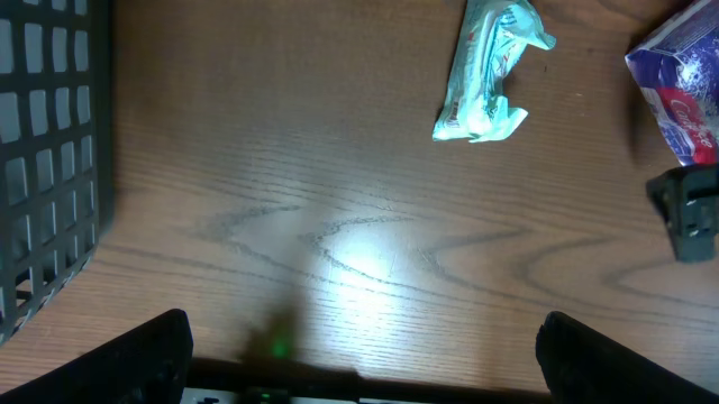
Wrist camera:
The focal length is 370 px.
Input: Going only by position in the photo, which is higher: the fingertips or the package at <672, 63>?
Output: The package at <672, 63> is higher in the photo.
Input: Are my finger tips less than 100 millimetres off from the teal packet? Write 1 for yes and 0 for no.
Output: 0
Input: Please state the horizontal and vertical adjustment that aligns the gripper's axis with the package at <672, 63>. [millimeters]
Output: Go 221 millimetres to the right and 48 millimetres up.
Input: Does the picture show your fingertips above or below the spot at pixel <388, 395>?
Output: The fingertips appear above the spot at pixel <388, 395> in the picture.
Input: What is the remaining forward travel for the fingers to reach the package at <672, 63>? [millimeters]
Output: Something like 205 millimetres.
